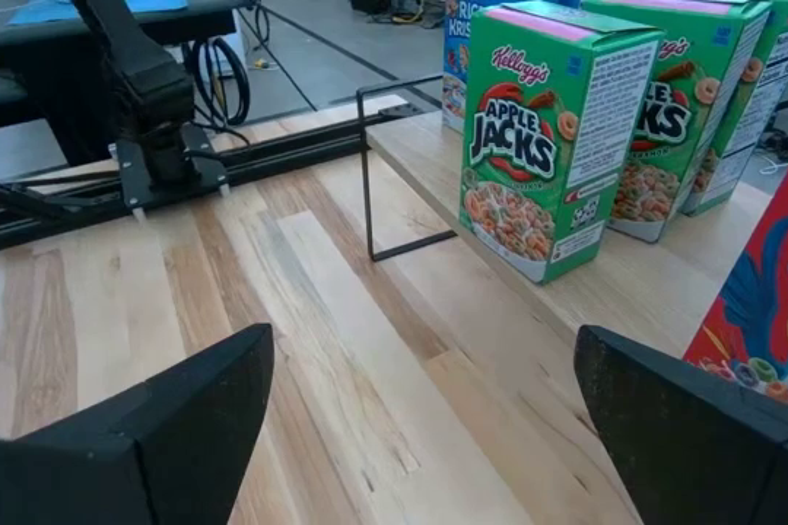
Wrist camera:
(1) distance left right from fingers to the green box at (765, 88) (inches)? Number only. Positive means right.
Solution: 7.6
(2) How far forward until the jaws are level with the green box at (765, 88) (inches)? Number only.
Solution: 6.8
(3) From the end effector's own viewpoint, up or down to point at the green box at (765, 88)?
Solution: up
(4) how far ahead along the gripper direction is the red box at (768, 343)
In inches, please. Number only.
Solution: 1.9
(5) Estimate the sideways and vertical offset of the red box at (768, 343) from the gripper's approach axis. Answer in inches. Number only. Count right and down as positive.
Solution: [4.9, 1.1]
